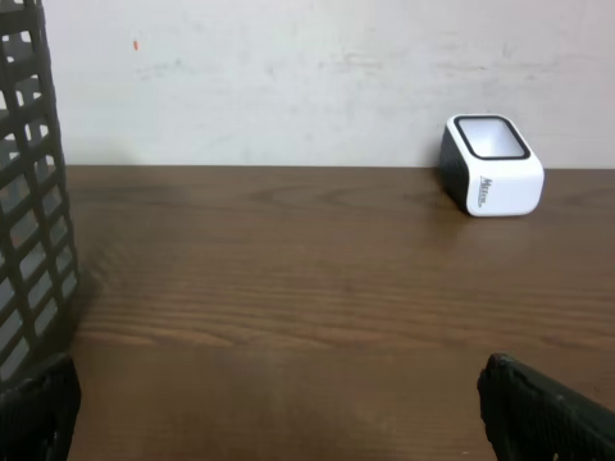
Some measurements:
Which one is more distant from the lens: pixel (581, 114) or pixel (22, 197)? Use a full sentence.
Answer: Of the pair pixel (581, 114) and pixel (22, 197), the one farther out is pixel (581, 114).
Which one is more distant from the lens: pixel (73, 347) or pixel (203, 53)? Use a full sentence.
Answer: Of the pair pixel (73, 347) and pixel (203, 53), the one farther out is pixel (203, 53).
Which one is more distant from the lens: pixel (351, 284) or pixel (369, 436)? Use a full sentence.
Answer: Of the pair pixel (351, 284) and pixel (369, 436), the one farther out is pixel (351, 284).
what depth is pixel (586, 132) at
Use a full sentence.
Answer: The depth at pixel (586, 132) is 23.5 inches.
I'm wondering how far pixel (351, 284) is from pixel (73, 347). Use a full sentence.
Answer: A straight line from pixel (73, 347) to pixel (351, 284) would be 9.3 inches long.
